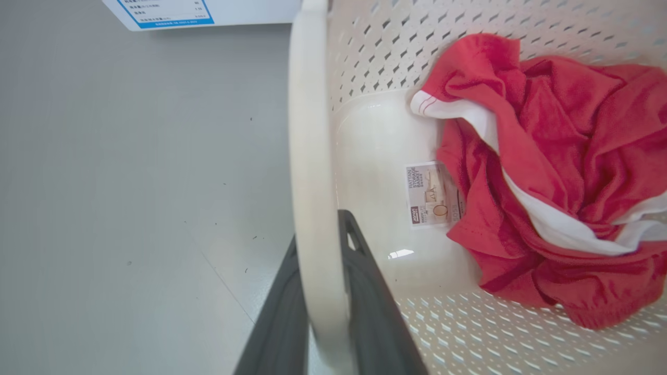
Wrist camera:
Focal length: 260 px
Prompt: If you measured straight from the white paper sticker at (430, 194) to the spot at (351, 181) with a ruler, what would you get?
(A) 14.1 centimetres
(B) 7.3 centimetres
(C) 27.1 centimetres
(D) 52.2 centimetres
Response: (B) 7.3 centimetres

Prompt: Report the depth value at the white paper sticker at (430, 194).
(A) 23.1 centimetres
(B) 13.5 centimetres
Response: (A) 23.1 centimetres

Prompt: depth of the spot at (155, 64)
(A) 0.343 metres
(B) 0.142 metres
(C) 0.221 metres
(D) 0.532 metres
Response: (C) 0.221 metres

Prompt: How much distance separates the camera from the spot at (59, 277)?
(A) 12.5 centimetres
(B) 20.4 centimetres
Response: (B) 20.4 centimetres

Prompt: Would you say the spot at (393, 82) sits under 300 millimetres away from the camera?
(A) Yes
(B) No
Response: (A) Yes

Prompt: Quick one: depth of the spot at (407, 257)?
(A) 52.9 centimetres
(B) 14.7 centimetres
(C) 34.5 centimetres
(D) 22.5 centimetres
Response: (D) 22.5 centimetres

